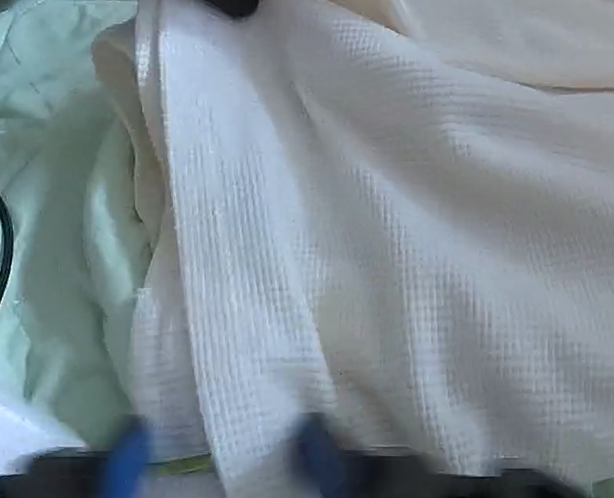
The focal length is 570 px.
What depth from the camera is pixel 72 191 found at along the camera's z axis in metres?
0.22

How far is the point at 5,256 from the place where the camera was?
0.662ft

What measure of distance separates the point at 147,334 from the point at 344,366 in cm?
5.6

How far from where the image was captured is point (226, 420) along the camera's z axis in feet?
0.45

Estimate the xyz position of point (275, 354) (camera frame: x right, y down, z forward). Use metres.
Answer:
(-0.008, 0.028, 0.150)

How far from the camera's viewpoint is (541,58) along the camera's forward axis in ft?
0.71

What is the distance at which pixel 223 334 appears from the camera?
0.15 meters

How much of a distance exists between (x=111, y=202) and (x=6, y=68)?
125 millimetres

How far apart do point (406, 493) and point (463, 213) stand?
0.367 feet

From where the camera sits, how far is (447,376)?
0.15m

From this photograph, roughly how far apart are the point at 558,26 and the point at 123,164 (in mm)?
196

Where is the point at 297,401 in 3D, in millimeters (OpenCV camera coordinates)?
(-2, 40, 148)

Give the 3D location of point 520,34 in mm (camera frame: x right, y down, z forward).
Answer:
(93, -92, 224)

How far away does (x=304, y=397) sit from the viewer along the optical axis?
0.15 m

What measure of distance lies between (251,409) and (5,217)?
5.45 inches

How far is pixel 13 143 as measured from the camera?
234 millimetres

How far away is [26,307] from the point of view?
0.640 ft
